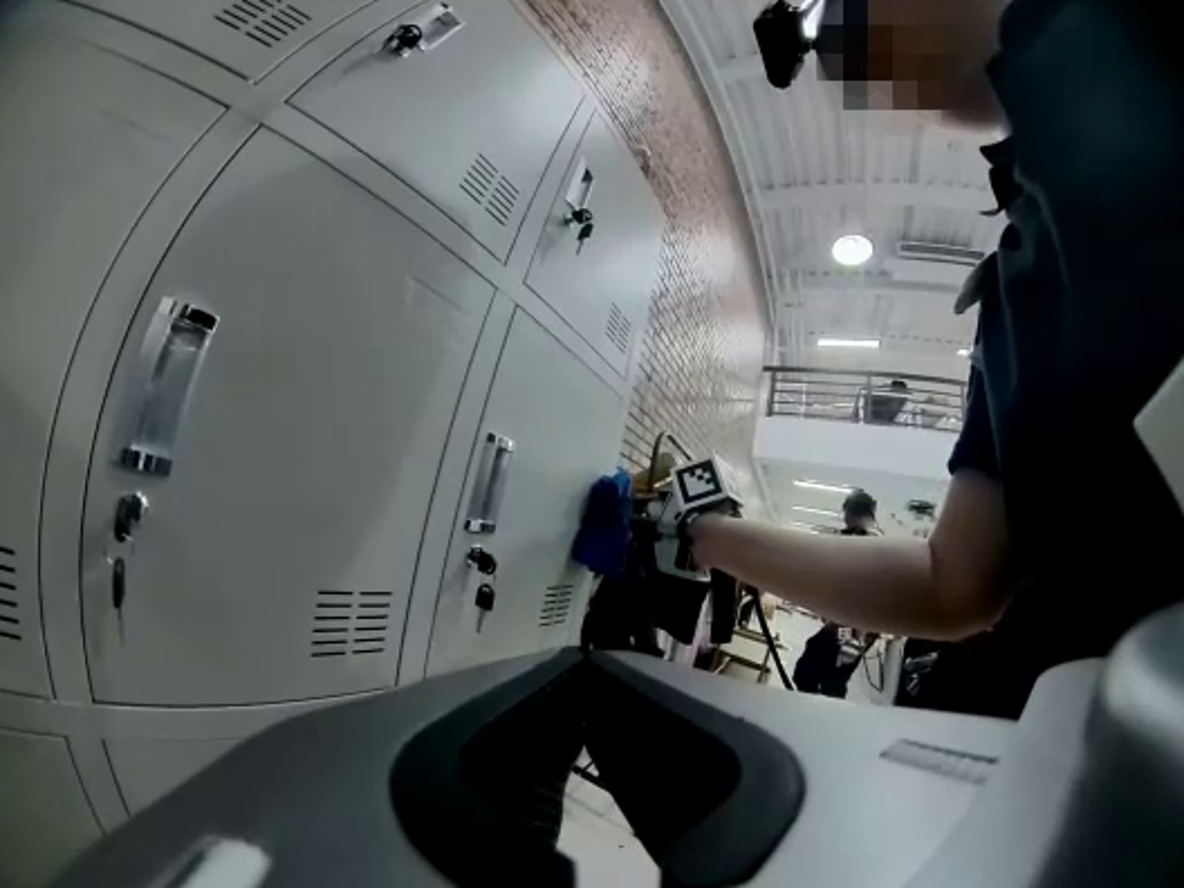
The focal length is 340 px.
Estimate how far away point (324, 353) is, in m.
0.20
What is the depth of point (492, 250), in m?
0.30
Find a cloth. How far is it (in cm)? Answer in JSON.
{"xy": [602, 521], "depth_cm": 51.5}
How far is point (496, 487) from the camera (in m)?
0.36
